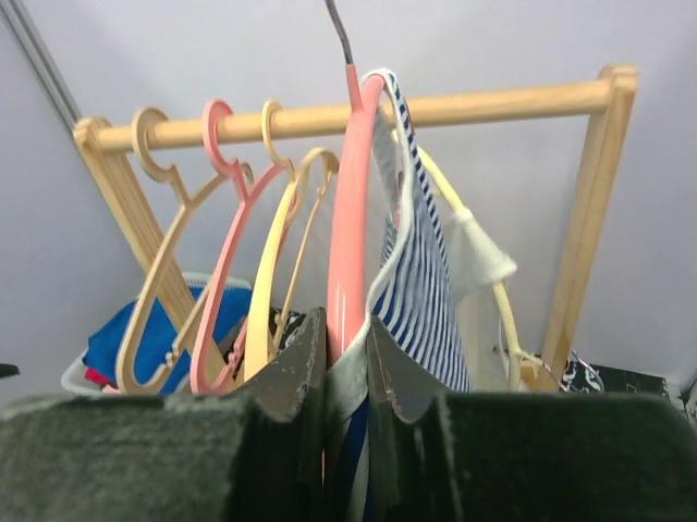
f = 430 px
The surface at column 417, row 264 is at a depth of 7.7 in.
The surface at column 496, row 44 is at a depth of 21.0 in.
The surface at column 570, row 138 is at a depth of 22.6 in.
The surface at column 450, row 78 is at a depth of 22.8 in.
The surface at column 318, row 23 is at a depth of 23.2 in.
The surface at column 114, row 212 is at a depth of 19.3 in.
